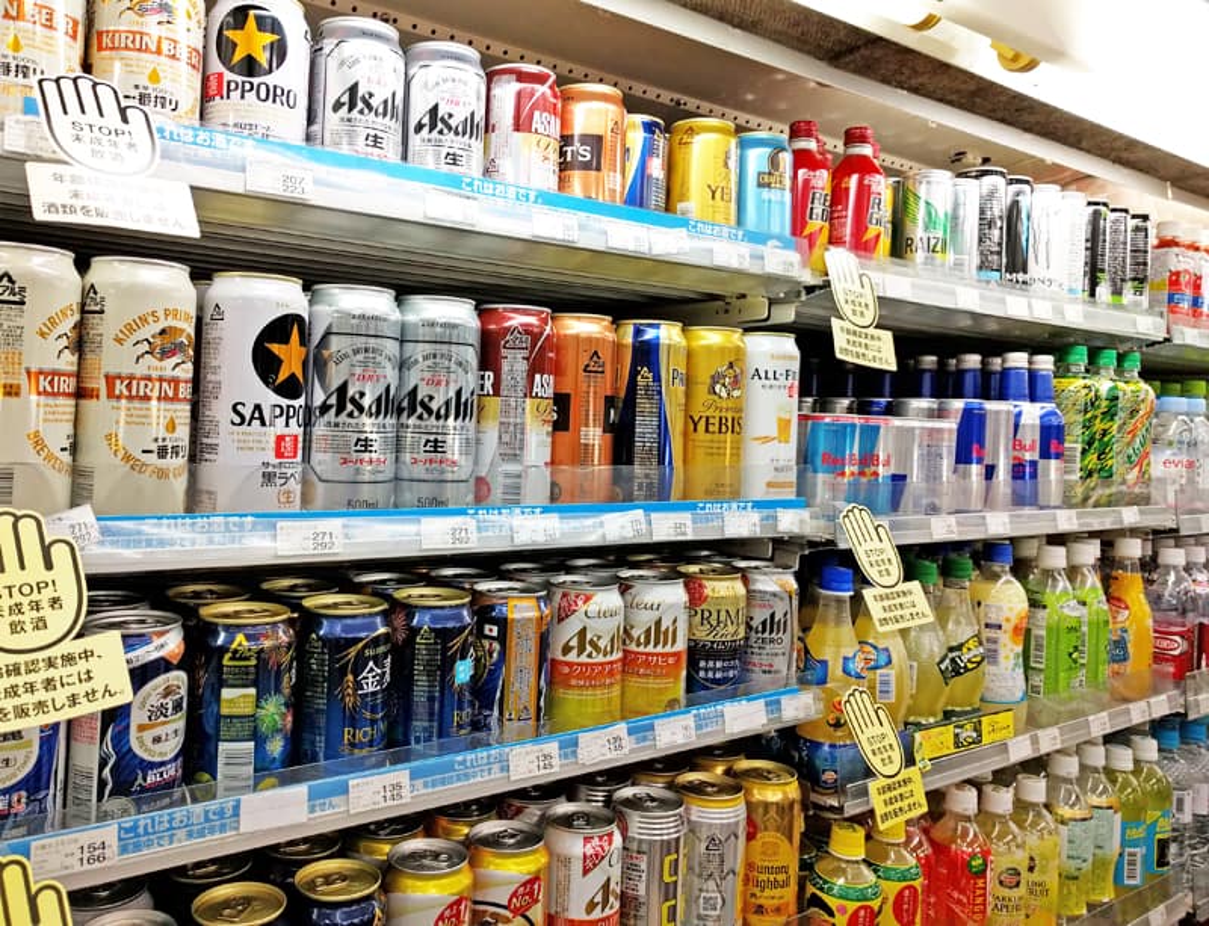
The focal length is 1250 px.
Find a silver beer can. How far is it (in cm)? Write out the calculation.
Position in the image: (351, 399)
Endpoints: (346, 509), (355, 286)
Span in the image = sqrt((355 - 346)^2 + (509 - 286)^2) = 223 px
Physical span ≈ 16.3 cm
Depth = focal length * physical span / span in the image = 1250 * 16.3 / 223 = 91.4 cm
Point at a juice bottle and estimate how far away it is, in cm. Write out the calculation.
Position in the image: (1001, 632)
Endpoints: (993, 543), (1016, 728)
Span in the image = sqrt((1016 - 993)^2 + (728 - 543)^2) = 186 px
Physical span ≈ 20.3 cm
Depth = focal length * physical span / span in the image = 1250 * 20.3 / 186 = 136.4 cm
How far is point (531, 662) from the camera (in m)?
0.981
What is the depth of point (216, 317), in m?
0.864
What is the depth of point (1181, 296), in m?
1.584
